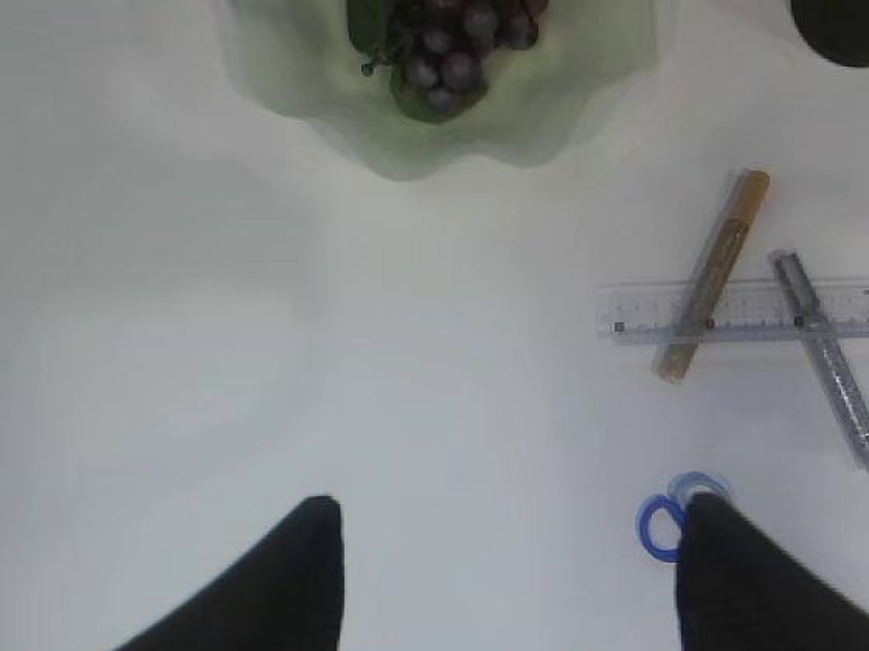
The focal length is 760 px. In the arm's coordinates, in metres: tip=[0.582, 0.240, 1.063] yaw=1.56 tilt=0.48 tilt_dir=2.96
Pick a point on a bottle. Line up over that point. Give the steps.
Bottle: pixel (854, 31)
Where the gripper would land: (454, 459)
Error right in the picture: about 0.219 m
Error up in the picture: about 0.240 m
Picture right, in the arm's axes = (cos(yaw), sin(yaw)) = (cos(1.56), sin(1.56)) = (0.011, 1.000)
Picture up, in the arm's axes = (-sin(yaw), cos(yaw)) = (-1.000, 0.011)
Move = error right * picture right + error up * picture up = 0.219 * (0.011, 1.000) + 0.240 * (-1.000, 0.011) = (-0.238, 0.222) m
Goal = tip + move = (0.582, 0.240) + (-0.238, 0.222) = (0.344, 0.462) m
Distance to move = sqrt((-0.238)^2 + 0.222^2) = 0.325 m
Lined up before the move (within 0.02 m)? 0.325 >= 0.02, so no
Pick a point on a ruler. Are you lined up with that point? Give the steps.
Ruler: pixel (637, 313)
Where the gripper would land: (454, 459)
Error right in the picture: about 0.102 m
Error up in the picture: about 0.082 m
Picture right, in the arm's axes = (cos(yaw), sin(yaw)) = (cos(1.56), sin(1.56)) = (0.011, 1.000)
Picture up, in the arm's axes = (-sin(yaw), cos(yaw)) = (-1.000, 0.011)
Move = error right * picture right + error up * picture up = 0.102 * (0.011, 1.000) + 0.082 * (-1.000, 0.011) = (-0.081, 0.103) m
Goal = tip + move = (0.582, 0.240) + (-0.081, 0.103) = (0.501, 0.343) m
Distance to move = sqrt((-0.081)^2 + 0.103^2) = 0.131 m
Lined up (within 0.02 m)? 0.131 >= 0.02, so no
